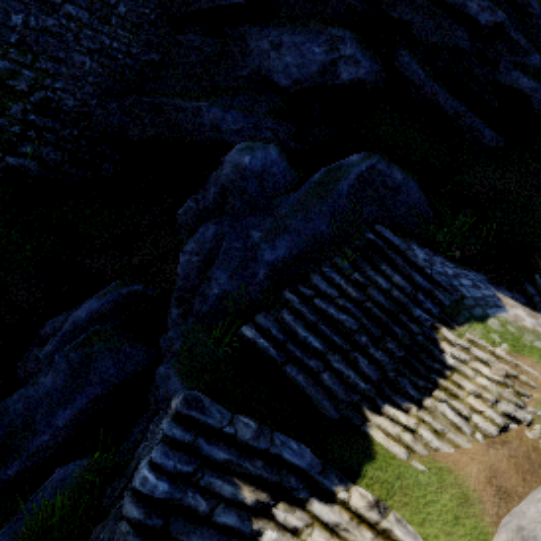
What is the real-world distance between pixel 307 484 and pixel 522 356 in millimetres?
4597

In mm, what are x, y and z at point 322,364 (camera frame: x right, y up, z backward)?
(967, -1568, -10927)

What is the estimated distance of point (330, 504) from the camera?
29.5 feet

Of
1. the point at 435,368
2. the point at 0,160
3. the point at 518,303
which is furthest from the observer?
the point at 0,160

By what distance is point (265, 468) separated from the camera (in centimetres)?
903

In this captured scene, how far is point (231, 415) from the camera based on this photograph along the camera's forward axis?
930 centimetres

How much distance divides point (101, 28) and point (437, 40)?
8.24m

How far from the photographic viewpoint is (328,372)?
10.8 meters

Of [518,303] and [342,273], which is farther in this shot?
[518,303]

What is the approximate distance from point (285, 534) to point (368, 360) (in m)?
3.33

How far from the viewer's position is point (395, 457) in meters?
9.69

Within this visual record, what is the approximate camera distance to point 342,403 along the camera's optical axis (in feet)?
34.7

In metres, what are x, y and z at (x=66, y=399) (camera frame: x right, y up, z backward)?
(-3.34, -2.18, -12.25)

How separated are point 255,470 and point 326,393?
2155 mm

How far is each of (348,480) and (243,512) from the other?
5.07 ft

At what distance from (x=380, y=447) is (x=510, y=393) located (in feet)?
8.19

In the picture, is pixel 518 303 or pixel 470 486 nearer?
pixel 470 486

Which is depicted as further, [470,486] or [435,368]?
[435,368]

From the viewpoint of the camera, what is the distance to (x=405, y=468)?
940 cm

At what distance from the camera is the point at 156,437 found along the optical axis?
9.45m

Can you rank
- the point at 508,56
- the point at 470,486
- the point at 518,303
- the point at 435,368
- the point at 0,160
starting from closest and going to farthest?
1. the point at 470,486
2. the point at 435,368
3. the point at 518,303
4. the point at 508,56
5. the point at 0,160

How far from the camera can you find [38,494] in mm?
10153

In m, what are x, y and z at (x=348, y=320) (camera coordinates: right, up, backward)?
(1.46, -0.89, -11.34)
